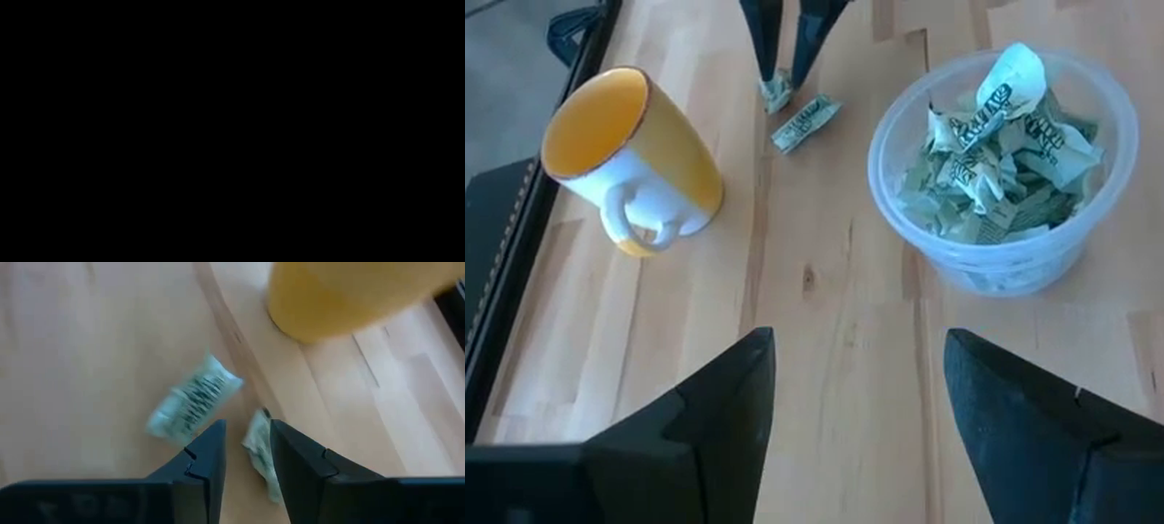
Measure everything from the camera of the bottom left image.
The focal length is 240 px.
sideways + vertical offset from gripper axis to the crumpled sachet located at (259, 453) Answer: Right: 0 centimetres, then down: 2 centimetres
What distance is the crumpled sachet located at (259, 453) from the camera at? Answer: 13 centimetres
